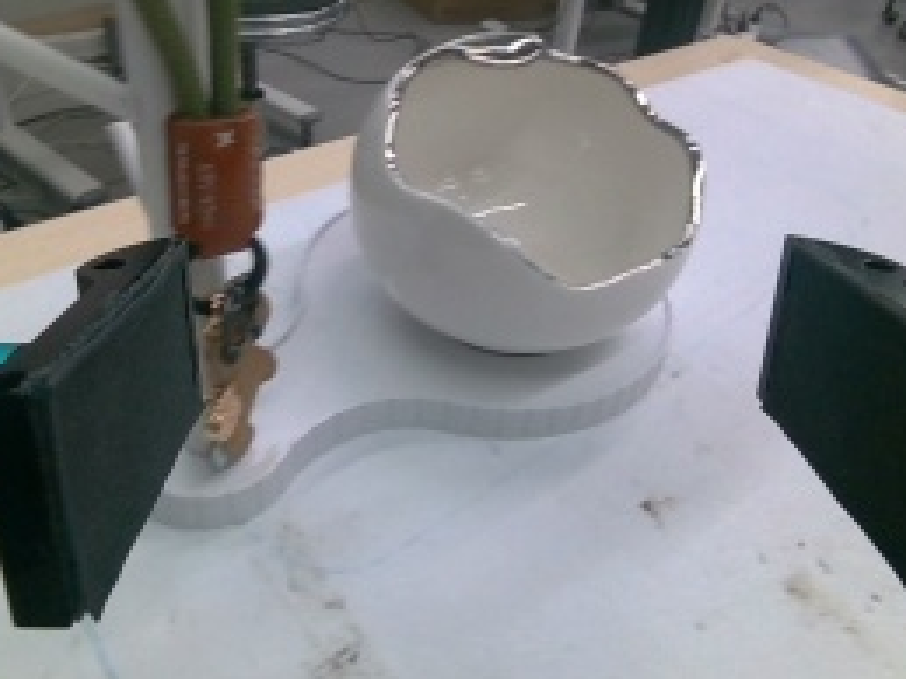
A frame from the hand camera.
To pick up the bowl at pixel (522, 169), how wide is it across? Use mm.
124
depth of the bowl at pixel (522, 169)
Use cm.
35.7
